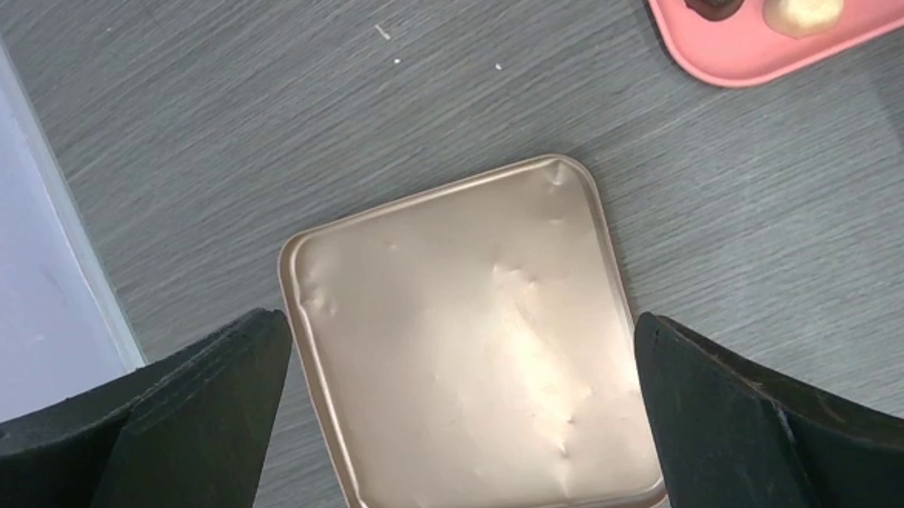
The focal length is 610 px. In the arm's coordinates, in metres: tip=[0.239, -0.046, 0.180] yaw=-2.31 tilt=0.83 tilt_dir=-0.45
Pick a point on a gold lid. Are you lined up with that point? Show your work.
Gold lid: pixel (473, 353)
Where the gripper would land if lowered straight down: (560, 256)
Gap right in the image ≈ -0.046 m
Gap up in the image ≈ -0.054 m
Image right, in the arm's axes = (cos(yaw), sin(yaw)) = (cos(-2.31), sin(-2.31)) = (-0.674, -0.739)
Image up, in the arm's axes = (-sin(yaw), cos(yaw)) = (0.739, -0.674)
Move = gap right × image right + gap up × image up = -0.046 × (-0.674, -0.739) + (-0.054) × (0.739, -0.674) = (-0.009, 0.070) m
Target = tip + move = (0.239, -0.046) + (-0.009, 0.070) = (0.230, 0.024) m
Length of the move = √((-0.009)² + 0.070²) = 0.071 m
Lined up (within 0.02 m)? 0.071 ≥ 0.02, so no
